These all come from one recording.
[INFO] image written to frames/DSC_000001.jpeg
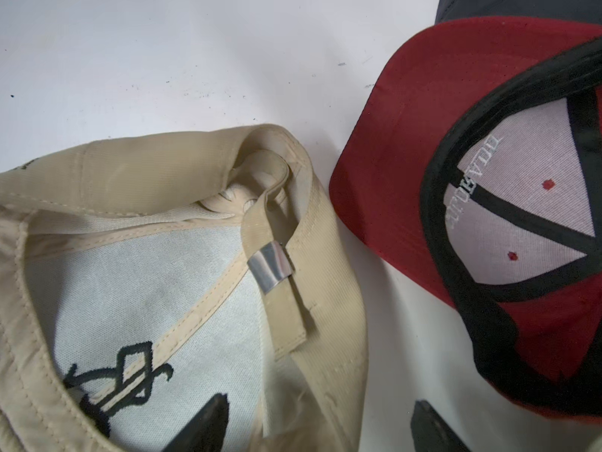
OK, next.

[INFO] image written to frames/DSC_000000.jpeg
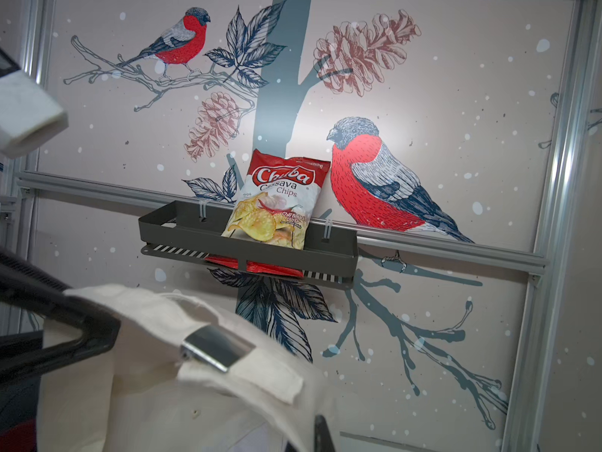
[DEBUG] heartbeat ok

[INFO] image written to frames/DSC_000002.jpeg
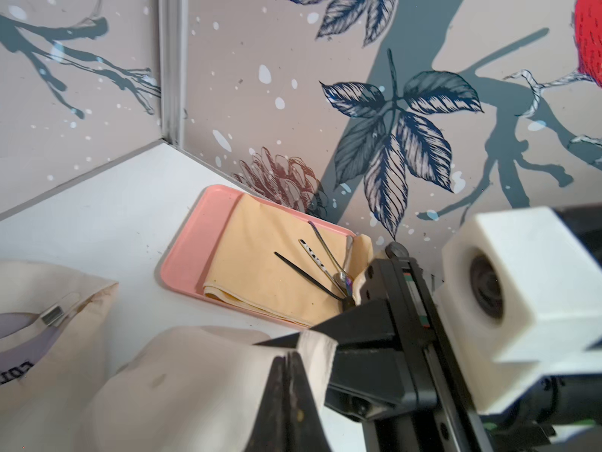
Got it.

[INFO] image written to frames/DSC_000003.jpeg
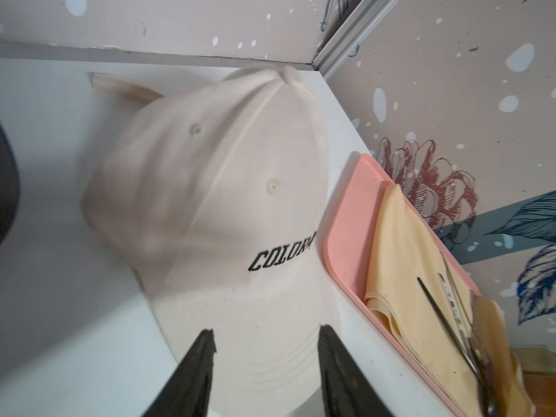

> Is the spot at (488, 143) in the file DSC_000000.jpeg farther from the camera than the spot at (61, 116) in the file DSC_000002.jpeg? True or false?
true
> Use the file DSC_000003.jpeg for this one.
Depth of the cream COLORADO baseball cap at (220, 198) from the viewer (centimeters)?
12.2 cm
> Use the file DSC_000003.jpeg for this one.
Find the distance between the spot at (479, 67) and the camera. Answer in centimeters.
40.8 cm
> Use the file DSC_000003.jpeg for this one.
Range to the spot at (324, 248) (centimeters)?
27.9 cm
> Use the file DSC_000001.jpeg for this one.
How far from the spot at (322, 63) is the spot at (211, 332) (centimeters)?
27.7 cm
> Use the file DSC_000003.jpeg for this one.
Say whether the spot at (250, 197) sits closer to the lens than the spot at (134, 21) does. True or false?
true
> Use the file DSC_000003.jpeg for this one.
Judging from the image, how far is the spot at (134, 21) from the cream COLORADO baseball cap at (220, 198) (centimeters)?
25.4 cm
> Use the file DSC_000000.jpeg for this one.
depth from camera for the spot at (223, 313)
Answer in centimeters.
13.3 cm
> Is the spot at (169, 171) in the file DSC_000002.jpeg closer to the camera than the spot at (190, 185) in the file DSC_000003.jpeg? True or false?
false
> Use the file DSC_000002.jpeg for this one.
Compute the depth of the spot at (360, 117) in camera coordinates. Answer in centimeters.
51.7 cm
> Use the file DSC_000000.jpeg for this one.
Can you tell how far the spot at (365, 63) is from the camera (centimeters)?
57.6 cm
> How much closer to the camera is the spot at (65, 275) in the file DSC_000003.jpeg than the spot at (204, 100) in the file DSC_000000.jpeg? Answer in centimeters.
48.4 cm
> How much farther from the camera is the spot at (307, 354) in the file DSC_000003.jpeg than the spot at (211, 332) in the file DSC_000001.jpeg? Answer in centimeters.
4.9 cm
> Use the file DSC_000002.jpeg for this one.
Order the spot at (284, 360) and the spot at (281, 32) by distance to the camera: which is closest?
the spot at (284, 360)
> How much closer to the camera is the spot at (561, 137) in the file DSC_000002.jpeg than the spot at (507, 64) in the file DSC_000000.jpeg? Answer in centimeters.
9.5 cm
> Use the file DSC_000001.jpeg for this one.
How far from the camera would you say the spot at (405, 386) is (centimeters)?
16.2 cm
